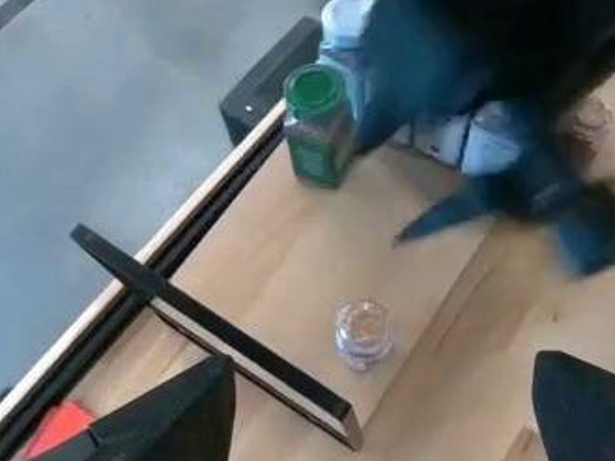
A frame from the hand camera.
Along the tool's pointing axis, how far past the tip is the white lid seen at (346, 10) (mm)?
398
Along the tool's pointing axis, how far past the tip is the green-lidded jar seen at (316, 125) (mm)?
351
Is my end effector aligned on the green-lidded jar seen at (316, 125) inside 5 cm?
Yes
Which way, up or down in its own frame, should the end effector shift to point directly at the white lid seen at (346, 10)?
up
